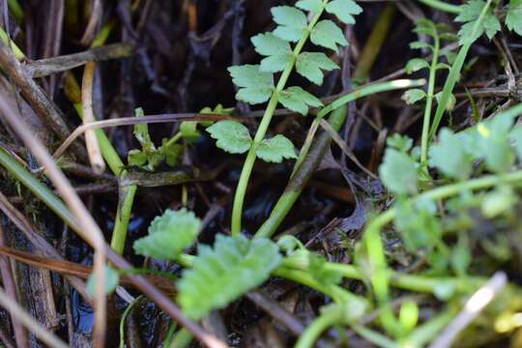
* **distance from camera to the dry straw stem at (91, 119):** 25.1 centimetres.
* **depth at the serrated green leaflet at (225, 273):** 19.0 centimetres.
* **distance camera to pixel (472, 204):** 18.7 centimetres.
